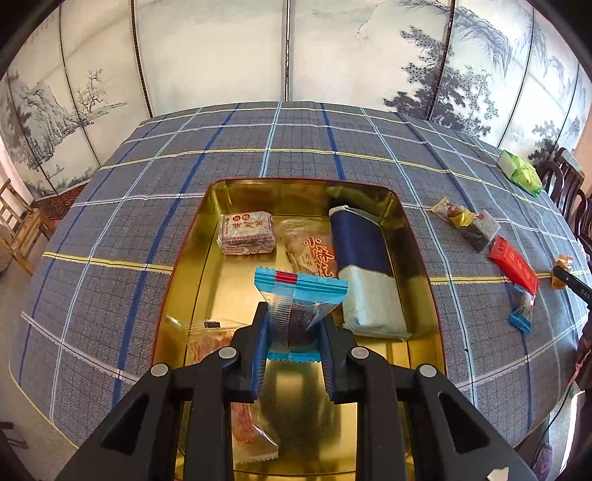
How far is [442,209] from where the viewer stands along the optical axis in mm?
248

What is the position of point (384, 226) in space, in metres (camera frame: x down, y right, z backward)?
(-0.025, 0.091, -0.217)

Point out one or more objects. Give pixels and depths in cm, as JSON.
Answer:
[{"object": "plaid-clothed worktop", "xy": [296, 148], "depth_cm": 33.2}]

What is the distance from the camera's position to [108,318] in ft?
0.52

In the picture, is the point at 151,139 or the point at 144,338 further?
the point at 151,139

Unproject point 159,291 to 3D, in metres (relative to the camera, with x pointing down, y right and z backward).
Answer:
(0.038, -0.125, -0.183)

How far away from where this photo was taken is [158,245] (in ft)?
0.70

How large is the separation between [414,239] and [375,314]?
2.65 inches

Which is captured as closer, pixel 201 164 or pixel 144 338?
pixel 144 338

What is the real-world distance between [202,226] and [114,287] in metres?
0.12

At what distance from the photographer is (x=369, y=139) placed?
370 mm

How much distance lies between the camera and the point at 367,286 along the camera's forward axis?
15.9 cm

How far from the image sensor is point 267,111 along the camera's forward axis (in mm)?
437

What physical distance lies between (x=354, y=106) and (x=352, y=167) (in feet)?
1.08

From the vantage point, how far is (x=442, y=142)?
16.40 inches

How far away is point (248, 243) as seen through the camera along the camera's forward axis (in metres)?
0.20

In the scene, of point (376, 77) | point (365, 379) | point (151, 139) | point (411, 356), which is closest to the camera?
point (365, 379)

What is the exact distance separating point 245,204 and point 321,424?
0.21 meters
